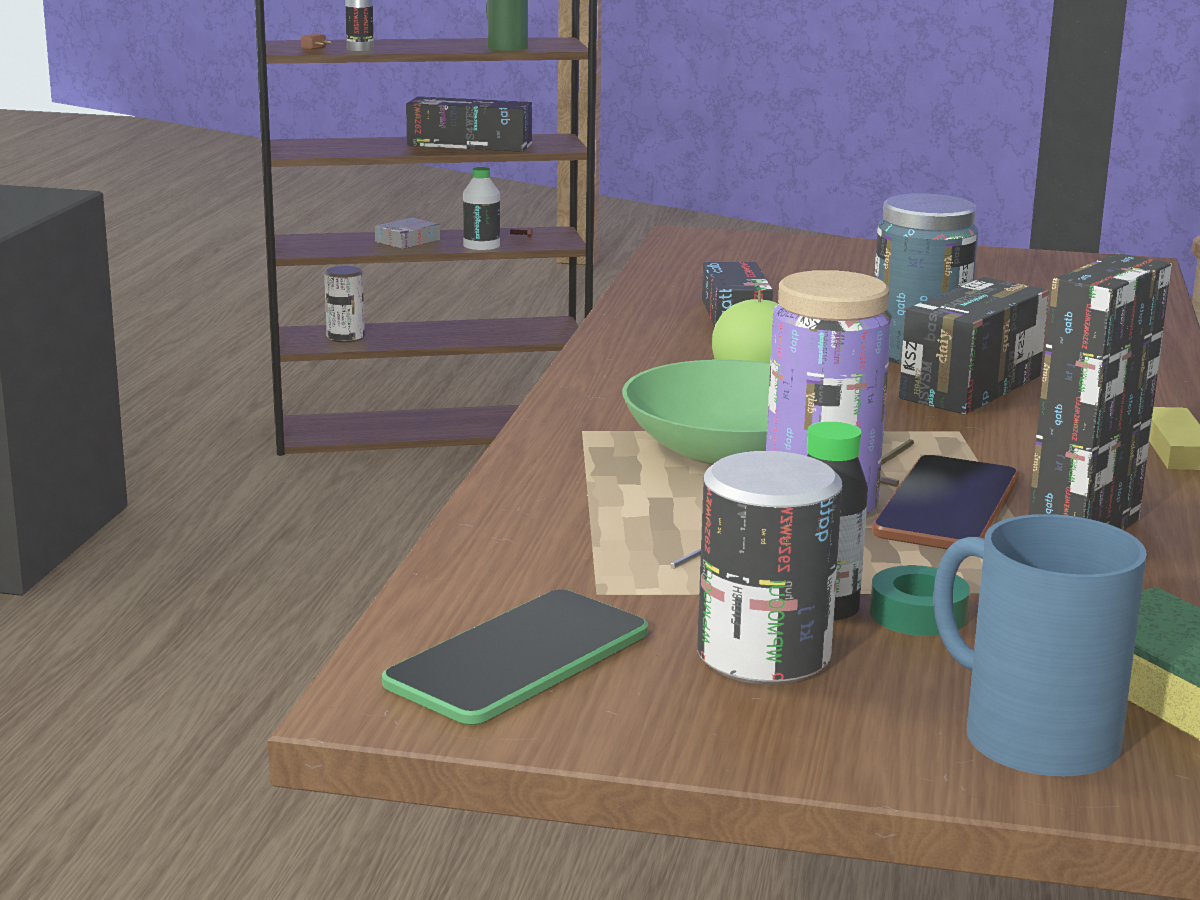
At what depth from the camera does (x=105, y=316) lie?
2862 millimetres

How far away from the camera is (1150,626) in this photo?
1.00m

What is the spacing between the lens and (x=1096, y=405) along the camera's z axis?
3.730ft

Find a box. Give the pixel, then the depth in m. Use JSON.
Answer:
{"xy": [1099, 389], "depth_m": 1.133}

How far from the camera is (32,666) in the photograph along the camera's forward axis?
8.141 feet

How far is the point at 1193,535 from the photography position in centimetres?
121.3

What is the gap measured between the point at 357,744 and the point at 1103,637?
37.1 centimetres

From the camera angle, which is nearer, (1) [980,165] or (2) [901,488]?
(2) [901,488]

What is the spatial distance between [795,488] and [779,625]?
0.244ft

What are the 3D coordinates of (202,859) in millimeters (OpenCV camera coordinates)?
(-437, 451, 2059)

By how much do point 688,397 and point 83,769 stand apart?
3.810ft

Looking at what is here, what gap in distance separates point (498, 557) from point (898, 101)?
11.856ft

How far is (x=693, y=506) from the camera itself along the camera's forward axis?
4.085 feet

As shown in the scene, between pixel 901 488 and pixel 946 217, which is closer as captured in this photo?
pixel 901 488

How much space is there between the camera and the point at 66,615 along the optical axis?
2627 millimetres

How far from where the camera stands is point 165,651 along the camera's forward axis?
99.54 inches

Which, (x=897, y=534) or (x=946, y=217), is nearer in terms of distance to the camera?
(x=897, y=534)

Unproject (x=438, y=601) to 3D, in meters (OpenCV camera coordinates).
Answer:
(-0.095, 0.089, 1.101)
